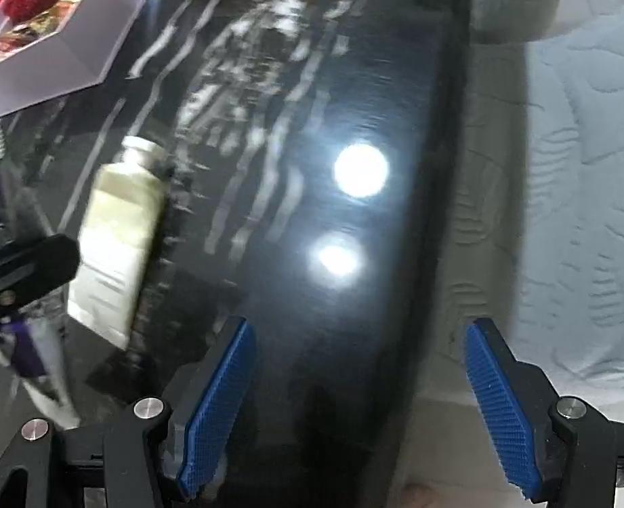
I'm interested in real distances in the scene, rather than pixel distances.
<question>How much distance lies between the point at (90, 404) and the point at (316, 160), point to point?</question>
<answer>approx. 172 millimetres</answer>
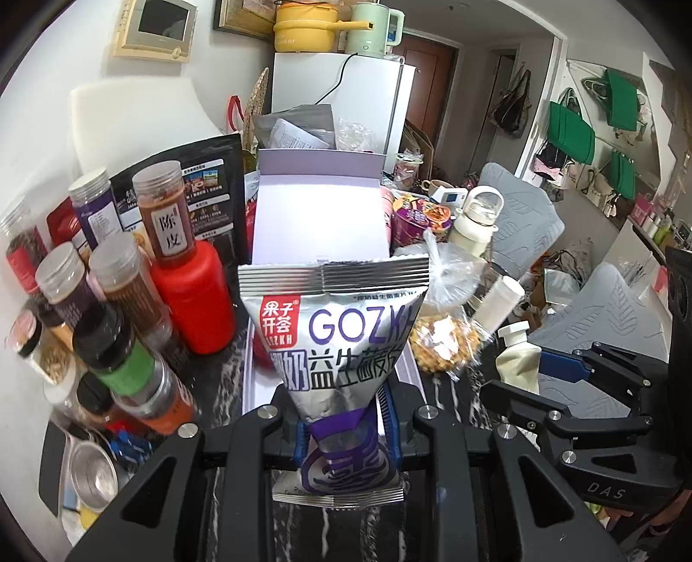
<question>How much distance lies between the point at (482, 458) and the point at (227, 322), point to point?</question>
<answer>approx. 371 millimetres</answer>
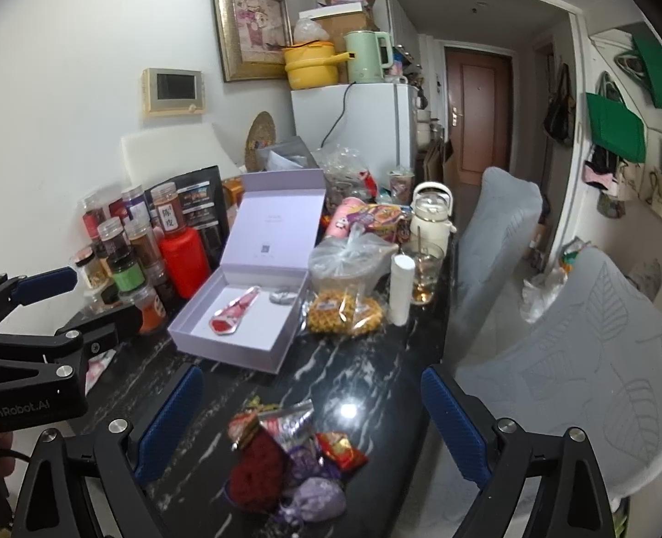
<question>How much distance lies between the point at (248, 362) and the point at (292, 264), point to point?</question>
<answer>approx. 233 millimetres</answer>
